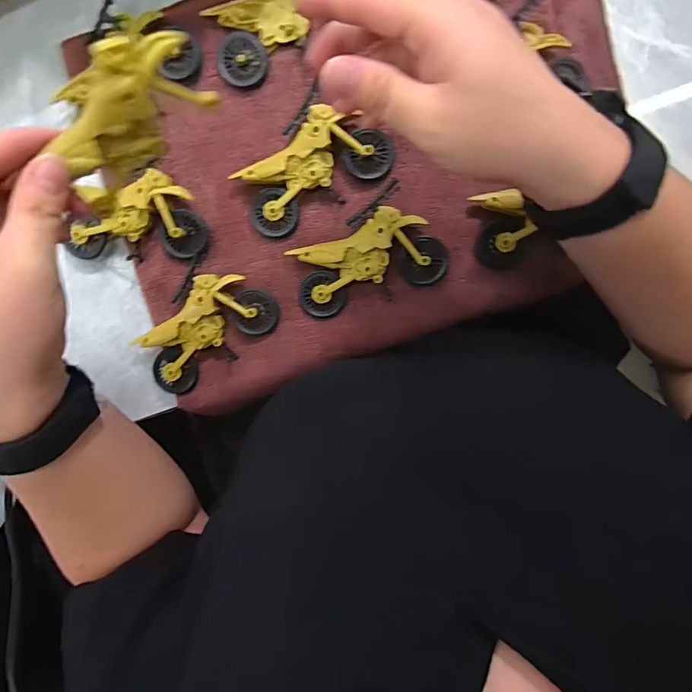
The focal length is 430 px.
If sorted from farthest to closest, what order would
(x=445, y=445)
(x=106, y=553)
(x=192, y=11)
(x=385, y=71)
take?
(x=445, y=445) > (x=192, y=11) > (x=106, y=553) > (x=385, y=71)

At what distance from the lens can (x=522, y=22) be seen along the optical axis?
308 mm

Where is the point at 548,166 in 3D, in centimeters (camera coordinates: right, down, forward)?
(8.7, -7.7, 18.6)

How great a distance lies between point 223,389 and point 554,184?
0.909 feet

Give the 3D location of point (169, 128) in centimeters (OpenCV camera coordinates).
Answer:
(-13.9, -17.0, 33.8)

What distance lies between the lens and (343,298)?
347mm

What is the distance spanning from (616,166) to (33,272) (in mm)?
264

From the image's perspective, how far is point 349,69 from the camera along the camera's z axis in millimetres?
190

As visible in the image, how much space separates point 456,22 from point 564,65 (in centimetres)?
19.4

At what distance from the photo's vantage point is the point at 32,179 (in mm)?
198

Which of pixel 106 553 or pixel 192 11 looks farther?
pixel 192 11

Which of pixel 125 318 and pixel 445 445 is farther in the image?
pixel 445 445

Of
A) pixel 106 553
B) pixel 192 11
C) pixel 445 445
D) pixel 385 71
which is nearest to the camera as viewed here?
pixel 385 71

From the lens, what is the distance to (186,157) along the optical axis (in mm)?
344

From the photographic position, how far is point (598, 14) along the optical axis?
31.8 centimetres

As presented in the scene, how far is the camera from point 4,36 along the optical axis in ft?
1.130

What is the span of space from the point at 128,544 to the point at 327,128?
326 millimetres

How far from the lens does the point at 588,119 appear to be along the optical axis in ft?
0.604

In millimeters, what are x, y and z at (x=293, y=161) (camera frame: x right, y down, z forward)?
(-39, -139, 325)

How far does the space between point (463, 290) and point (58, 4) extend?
392 millimetres

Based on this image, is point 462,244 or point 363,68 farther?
point 462,244

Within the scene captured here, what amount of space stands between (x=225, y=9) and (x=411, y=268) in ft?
0.784

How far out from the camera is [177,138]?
13.35 inches
